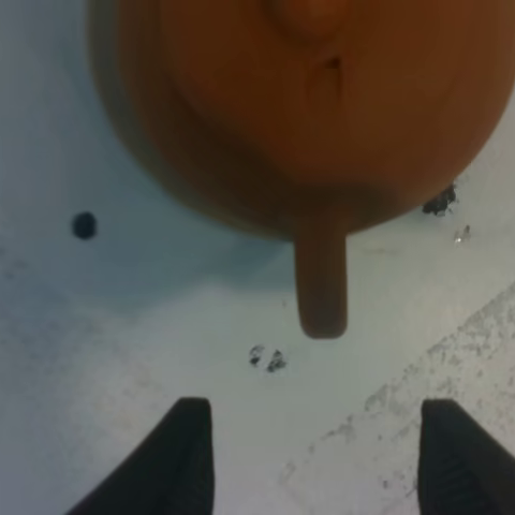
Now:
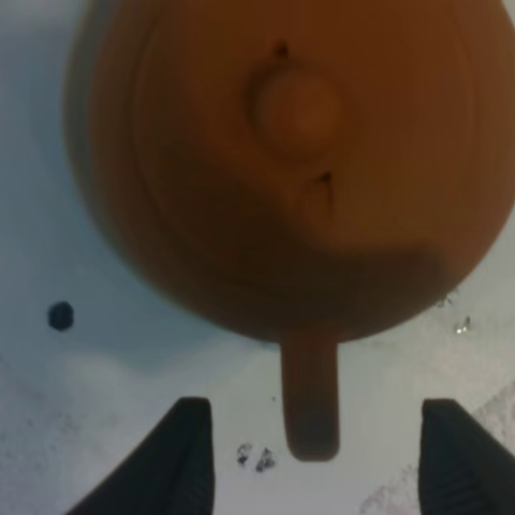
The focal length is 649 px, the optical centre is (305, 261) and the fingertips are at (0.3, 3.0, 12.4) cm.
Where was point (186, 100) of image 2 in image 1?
out of view
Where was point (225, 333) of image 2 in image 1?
[238, 236]
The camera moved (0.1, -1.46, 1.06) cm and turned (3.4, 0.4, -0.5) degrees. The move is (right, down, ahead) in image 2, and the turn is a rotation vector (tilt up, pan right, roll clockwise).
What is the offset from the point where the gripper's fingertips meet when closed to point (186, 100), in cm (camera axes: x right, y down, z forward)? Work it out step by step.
Same point in image 1: out of view, so can't triangulate
Estimated depth ≈ 10.4 cm
Right of the camera = (x - centre x) × depth / focal length = (186 - 305) × 10.4 / 649 = -1.9 cm
Down from the camera = (y - centre y) × depth / focal length = (100 - 261) × 10.4 / 649 = -2.6 cm
From the fingertips = (right, down, depth) - fingertips = (-1.9, -2.6, 10.4) - (0.3, 3.0, 12.4) = (-2.2, -5.6, -2.0) cm
Would the fingertips close on that exact spot? no
